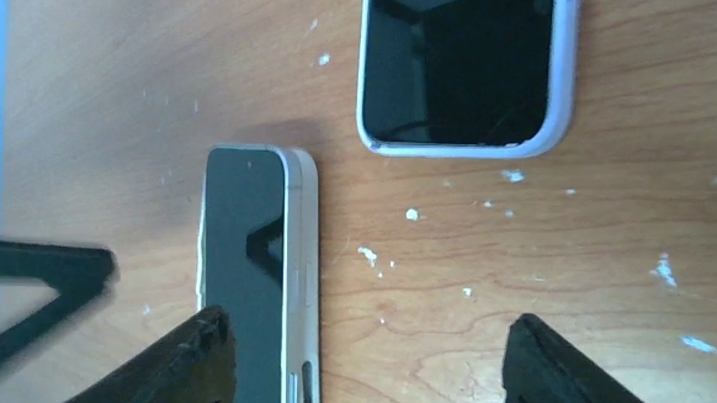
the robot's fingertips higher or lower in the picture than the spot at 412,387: higher
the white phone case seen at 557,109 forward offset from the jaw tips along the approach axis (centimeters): 5.6
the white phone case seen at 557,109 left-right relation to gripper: right
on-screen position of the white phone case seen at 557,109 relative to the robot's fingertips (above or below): above
